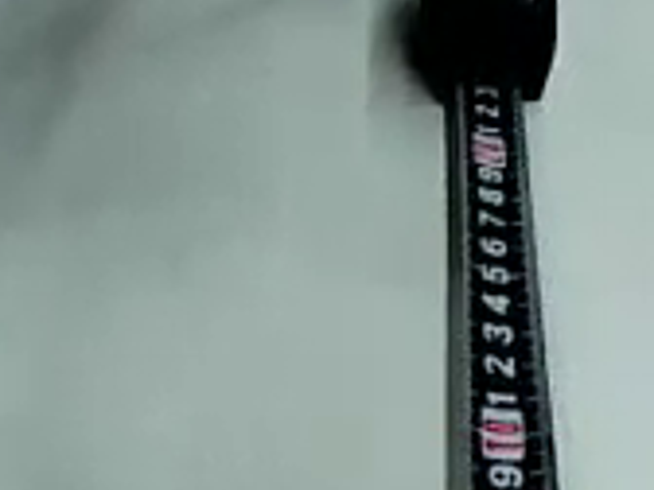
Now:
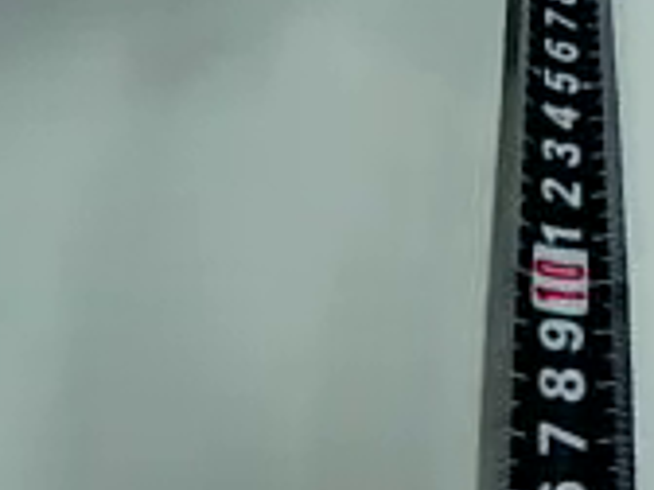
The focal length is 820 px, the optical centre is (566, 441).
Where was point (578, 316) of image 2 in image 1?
[517, 461]
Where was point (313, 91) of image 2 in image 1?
[278, 270]
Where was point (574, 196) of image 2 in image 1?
[509, 368]
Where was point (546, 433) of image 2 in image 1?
out of view
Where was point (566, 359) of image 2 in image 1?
out of view
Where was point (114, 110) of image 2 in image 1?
[105, 277]
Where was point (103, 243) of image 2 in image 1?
[104, 395]
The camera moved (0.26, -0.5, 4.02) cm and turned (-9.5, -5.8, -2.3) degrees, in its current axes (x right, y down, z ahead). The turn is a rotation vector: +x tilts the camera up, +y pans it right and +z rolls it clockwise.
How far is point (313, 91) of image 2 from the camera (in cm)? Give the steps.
Same point in image 1: (278, 270)
Lens distortion: too large to triangulate
Depth ≈ 17.2 cm
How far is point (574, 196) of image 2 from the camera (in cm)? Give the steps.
Same point in image 1: (509, 368)
Lens distortion: too large to triangulate
Depth ≈ 14.7 cm
